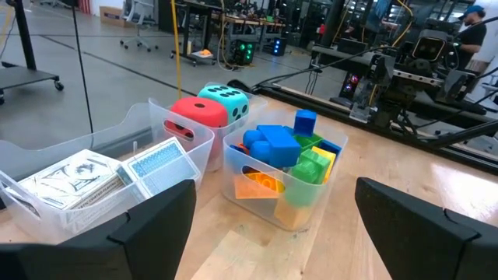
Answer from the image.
Question: Getting the bin at pixel (52,225) to the yellow block at pixel (325,154) means moving it which way on screen, right or left?
Answer: Right

Question: In the picture, would the small blue plastic block at pixel (305,120) be moved right or left to get to the bin at pixel (52,225)?
Answer: Left

Question: Judging by the image, which way, down or up, should the bin at pixel (52,225) go to reach the yellow block at pixel (325,154)?
Answer: Up

Question: If the robot picked up the small blue plastic block at pixel (305,120) and carried it to the bin at pixel (52,225), would that object end up farther from the camera or closer to it than where it started?
Answer: Closer

Question: Does the small blue plastic block at pixel (305,120) need to move down or up in the image so that it reaches the bin at pixel (52,225)?
Answer: Down

